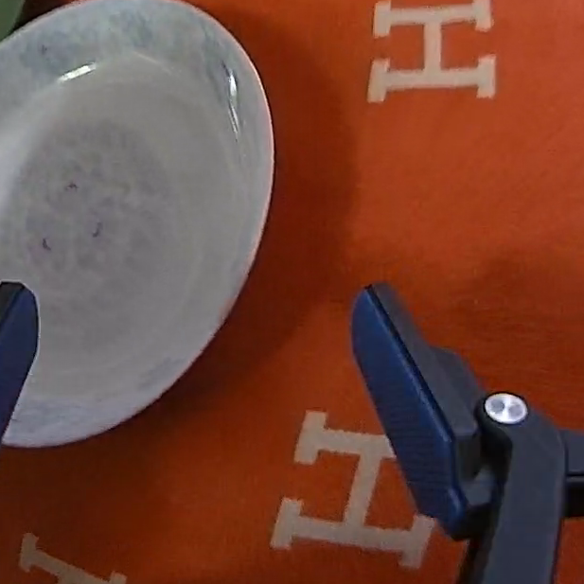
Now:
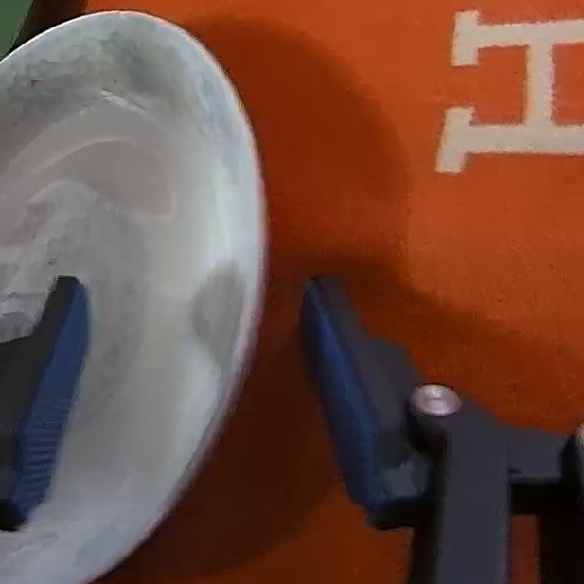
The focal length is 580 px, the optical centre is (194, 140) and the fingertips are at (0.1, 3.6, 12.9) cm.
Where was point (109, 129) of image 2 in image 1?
[116, 84]
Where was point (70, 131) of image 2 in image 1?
[79, 90]
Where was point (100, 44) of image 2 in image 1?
[110, 19]
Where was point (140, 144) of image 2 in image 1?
[145, 93]
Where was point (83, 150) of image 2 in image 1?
[93, 105]
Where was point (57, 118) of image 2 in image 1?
[65, 80]
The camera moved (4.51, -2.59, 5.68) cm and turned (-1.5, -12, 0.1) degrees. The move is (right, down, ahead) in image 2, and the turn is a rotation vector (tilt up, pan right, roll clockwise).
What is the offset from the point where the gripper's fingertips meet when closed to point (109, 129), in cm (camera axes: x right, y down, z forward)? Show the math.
Same point in image 1: (116, 84)
Lens distortion: small
With the camera's turn undone = (116, 84) rotated by (1.5, 12, -0.1) degrees = (238, 69)
Disparity in x = 238 - 109 = 129 px
Pixels from centre = 238 - 194 = 44 px
Depth = (focal length * move right - pixels from centre * move ahead) / disparity = (580 * 4.51 - 44 * 5.68) / 129 = (2615.8 - 249.92) / 129 = 2365.88 / 129 = 18.3 cm
Right of the camera = (x - centre x) * depth / focal length = (109 - 194) * 18.3 / 580 = -2.7 cm
Down from the camera = (y - centre y) * depth / focal length = (129 - 140) * 18.3 / 580 = -0.3 cm
From the fingertips = (right, down, depth) - fingertips = (-2.7, -0.3, 18.3) - (0.1, 3.6, 12.9) = (-2.8, -3.9, 5.4) cm
Between the fingers? no
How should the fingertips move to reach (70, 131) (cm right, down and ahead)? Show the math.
Same point in image 1: (79, 90)
Lens distortion: small
With the camera's turn undone = (79, 90) rotated by (1.5, 12, -0.1) degrees = (202, 76)
Disparity in x = 202 - 70 = 132 px
Pixels from centre = 202 - 194 = 8 px
Depth = (focal length * move right - pixels from centre * move ahead) / disparity = (580 * 4.51 - 8 * 5.68) / 132 = (2615.8 - 45.44) / 132 = 2570.36 / 132 = 19.5 cm
Right of the camera = (x - centre x) * depth / focal length = (70 - 194) * 19.5 / 580 = -4.2 cm
Down from the camera = (y - centre y) * depth / focal length = (131 - 140) * 19.5 / 580 = -0.3 cm
From the fingertips = (right, down, depth) - fingertips = (-4.2, -0.3, 19.5) - (0.1, 3.6, 12.9) = (-4.3, -3.9, 6.6) cm
Between the fingers? no
